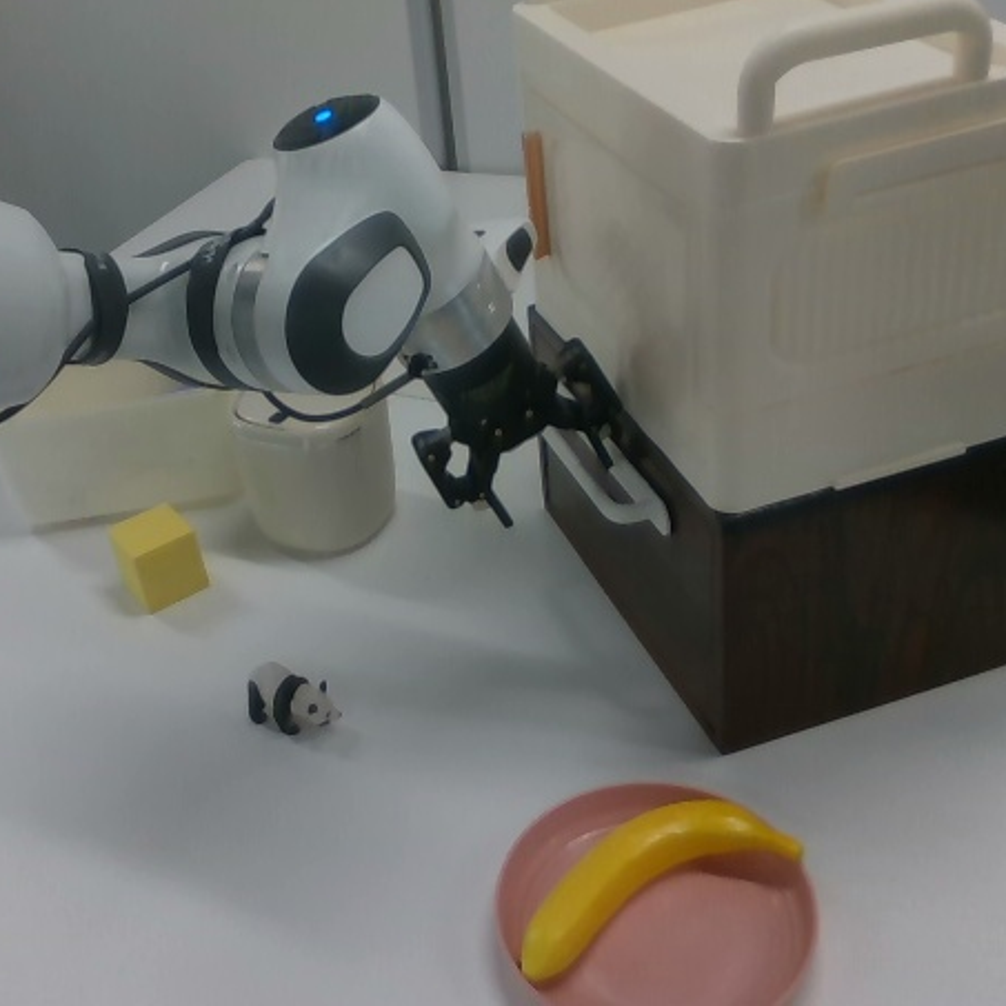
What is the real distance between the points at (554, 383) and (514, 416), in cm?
3.6
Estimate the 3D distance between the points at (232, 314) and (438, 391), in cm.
17.9
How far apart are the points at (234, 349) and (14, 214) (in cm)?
19.1
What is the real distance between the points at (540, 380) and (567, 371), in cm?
2.3
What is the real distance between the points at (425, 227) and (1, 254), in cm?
28.9
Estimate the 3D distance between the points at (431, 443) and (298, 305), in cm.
22.6
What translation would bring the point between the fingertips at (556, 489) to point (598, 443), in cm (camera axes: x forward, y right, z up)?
-3.1, 2.7, 3.4
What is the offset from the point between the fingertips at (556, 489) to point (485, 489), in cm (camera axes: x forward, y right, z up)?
-3.4, -5.5, 0.0
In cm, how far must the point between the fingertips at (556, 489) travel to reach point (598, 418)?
6.9
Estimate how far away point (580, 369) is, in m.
0.932
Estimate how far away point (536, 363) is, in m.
0.918
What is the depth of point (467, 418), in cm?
91.2
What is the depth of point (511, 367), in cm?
89.2
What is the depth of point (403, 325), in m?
0.784
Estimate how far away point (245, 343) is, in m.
0.777
